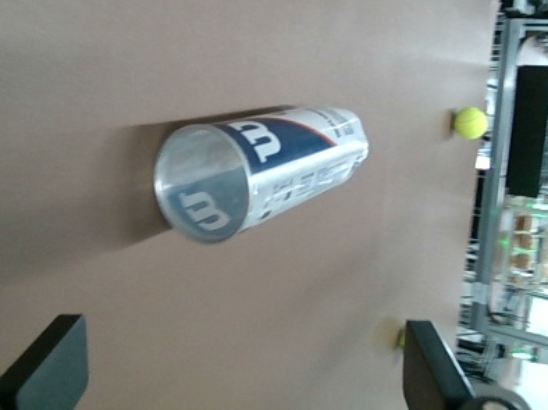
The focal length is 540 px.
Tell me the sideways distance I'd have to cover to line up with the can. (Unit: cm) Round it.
2 to the left
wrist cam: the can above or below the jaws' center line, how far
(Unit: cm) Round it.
3 up
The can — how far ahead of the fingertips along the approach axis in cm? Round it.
18
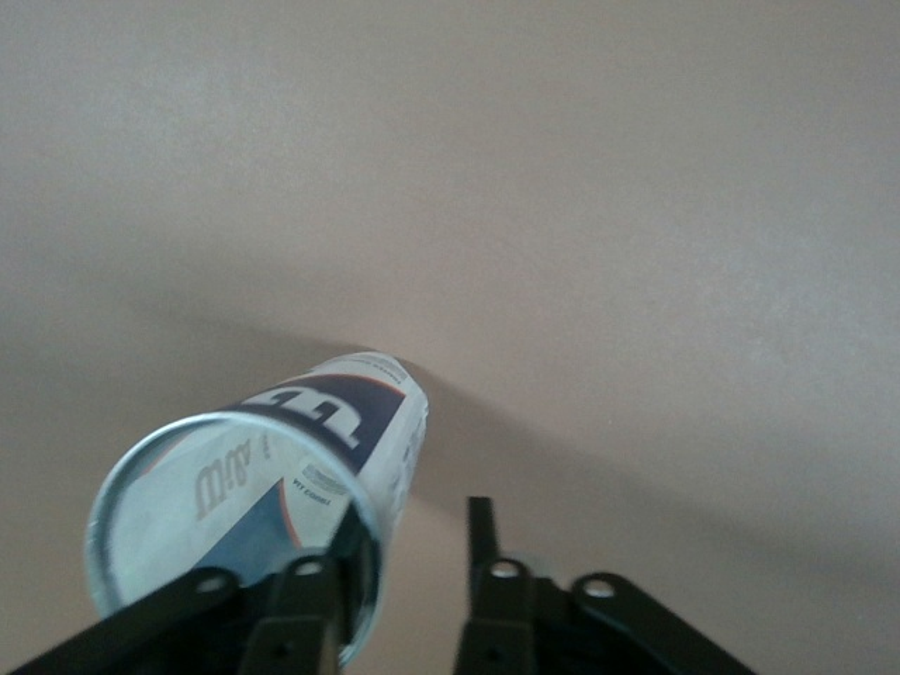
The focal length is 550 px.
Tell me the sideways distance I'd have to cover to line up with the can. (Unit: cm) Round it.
6 to the left
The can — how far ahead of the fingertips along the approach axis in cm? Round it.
4
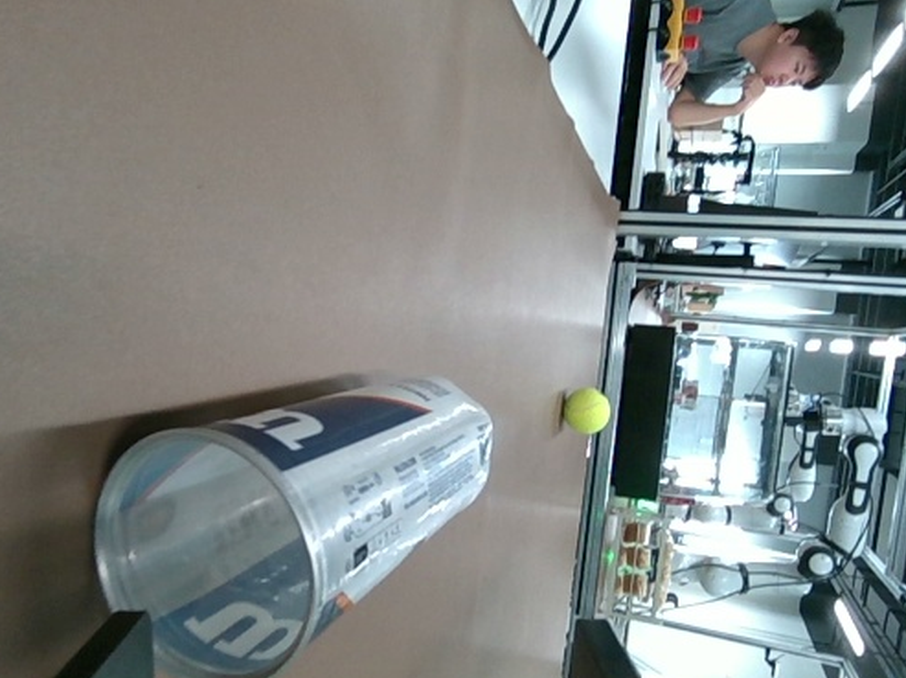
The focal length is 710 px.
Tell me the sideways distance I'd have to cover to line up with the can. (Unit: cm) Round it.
5 to the left
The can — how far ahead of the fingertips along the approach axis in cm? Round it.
8
